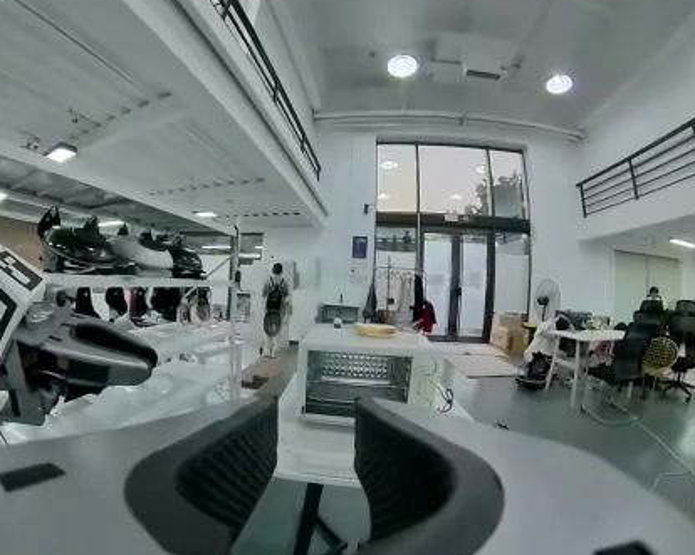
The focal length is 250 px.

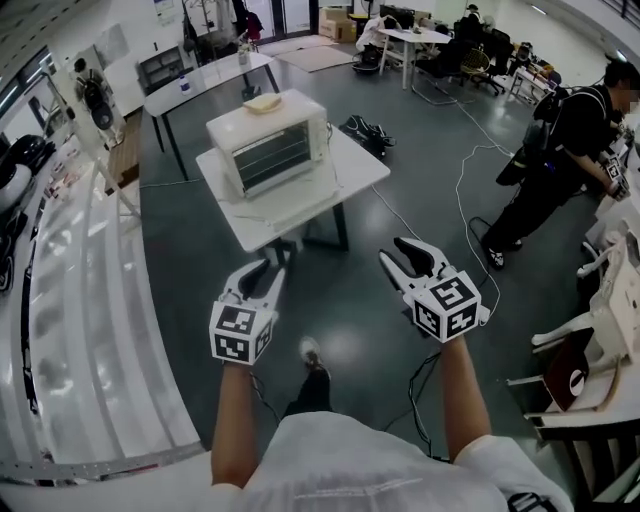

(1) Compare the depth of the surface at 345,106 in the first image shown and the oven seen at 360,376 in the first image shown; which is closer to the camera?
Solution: the oven seen at 360,376 in the first image shown
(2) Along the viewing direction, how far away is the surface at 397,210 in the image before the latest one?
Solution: 534 centimetres
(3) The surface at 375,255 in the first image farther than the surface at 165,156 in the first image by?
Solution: 291 centimetres
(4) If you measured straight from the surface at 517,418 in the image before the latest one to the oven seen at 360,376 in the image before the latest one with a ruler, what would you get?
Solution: 216 centimetres
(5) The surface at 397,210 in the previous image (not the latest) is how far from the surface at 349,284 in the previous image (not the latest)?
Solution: 190 centimetres
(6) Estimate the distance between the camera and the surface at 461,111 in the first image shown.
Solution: 475 centimetres
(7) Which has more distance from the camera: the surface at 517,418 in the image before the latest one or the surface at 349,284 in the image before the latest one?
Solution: the surface at 349,284 in the image before the latest one
